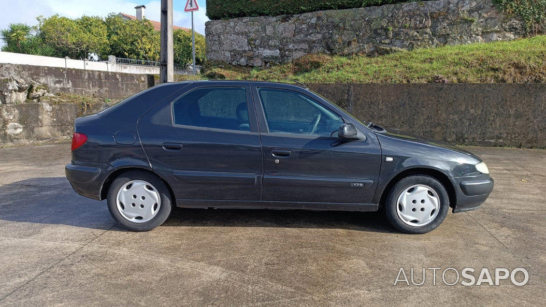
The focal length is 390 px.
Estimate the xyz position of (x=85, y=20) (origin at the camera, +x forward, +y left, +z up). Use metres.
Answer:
(60.28, 28.89, 20.46)

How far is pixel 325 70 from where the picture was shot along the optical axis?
12.4 meters

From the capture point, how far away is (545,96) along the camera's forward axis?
9.05 meters

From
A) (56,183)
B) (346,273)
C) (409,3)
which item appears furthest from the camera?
(409,3)

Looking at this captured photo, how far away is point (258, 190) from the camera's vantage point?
159 inches

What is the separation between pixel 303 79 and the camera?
39.6 feet

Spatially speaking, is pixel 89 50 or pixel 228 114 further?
pixel 89 50

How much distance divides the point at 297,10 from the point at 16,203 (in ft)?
37.2

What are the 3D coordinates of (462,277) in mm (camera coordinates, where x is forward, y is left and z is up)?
(3166, -1534, -1007)

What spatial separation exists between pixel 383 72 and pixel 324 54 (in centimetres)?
283

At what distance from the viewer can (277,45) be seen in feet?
46.3

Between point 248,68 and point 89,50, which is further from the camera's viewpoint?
point 89,50

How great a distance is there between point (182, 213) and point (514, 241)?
3.65 metres

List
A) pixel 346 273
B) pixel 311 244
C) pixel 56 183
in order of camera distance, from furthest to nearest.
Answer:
pixel 56 183, pixel 311 244, pixel 346 273

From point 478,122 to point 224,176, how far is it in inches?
307

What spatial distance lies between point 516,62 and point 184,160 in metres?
9.67

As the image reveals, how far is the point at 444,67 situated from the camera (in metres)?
10.8

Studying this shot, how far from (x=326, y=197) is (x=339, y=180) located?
0.73 ft

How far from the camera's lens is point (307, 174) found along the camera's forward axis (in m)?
3.99

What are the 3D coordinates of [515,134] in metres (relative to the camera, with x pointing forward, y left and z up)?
(9.34, -5.79, 0.46)

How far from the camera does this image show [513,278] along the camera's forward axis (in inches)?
125

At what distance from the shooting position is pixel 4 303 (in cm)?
269

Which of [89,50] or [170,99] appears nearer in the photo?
[170,99]
